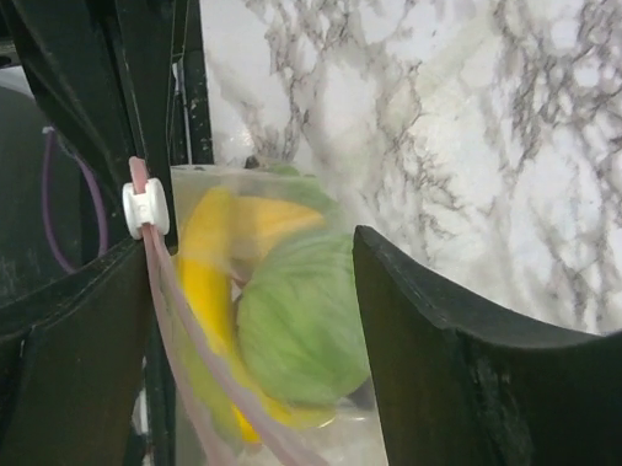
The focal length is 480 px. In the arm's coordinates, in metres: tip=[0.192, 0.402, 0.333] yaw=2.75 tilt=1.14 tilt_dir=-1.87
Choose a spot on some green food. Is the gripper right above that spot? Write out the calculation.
Green food: pixel (300, 333)
Going straight down, the gripper lands at: (338, 278)
Offset right in the image ≈ -0.002 m
Offset up in the image ≈ -0.035 m
Image right, in the arm's axes = (cos(yaw), sin(yaw)) = (cos(2.75), sin(2.75)) = (-0.924, 0.382)
Image up, in the arm's axes = (-sin(yaw), cos(yaw)) = (-0.382, -0.924)
Move = offset right × image right + offset up × image up = -0.002 × (-0.924, 0.382) + (-0.035) × (-0.382, -0.924) = (0.015, 0.032) m
New position = tip + move = (0.192, 0.402) + (0.015, 0.032) = (0.207, 0.434) m
Distance to move = √(0.015² + 0.032²) = 0.035 m
Lined up (within 0.02 m)? 0.035 ≥ 0.02, so no
